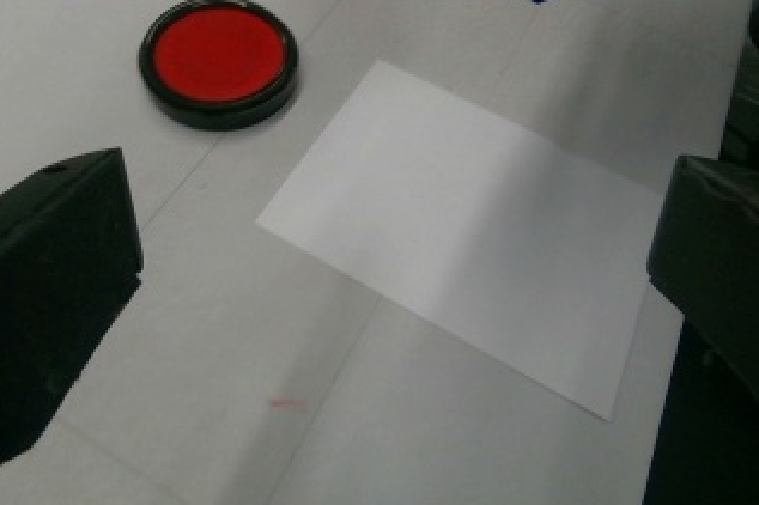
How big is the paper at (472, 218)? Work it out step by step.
True span ≈ 14.6 cm
Endpoints: (322, 134), (636, 310)
Span in the image = √((636 − 322)² + (310 − 134)²) = 360 px
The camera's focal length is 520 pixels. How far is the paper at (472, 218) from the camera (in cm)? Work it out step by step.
Depth = focal length × true span ÷ span in the image = 520 × 14.6 ÷ 360 = 21.1 cm
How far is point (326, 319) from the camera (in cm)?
18.9
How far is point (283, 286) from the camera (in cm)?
19.4
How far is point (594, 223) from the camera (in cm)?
21.9
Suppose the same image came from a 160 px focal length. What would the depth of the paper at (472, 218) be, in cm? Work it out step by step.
Depth = focal length × true span ÷ span in the image = 160 × 14.6 ÷ 360 = 6.5 cm
